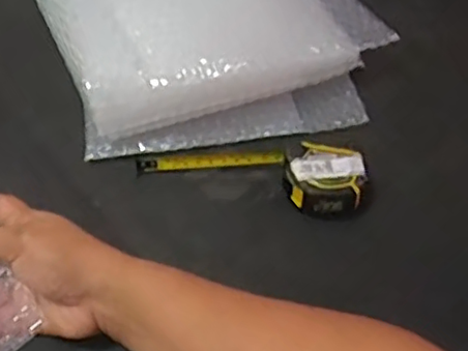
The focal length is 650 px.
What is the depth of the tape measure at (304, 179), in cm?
49.9
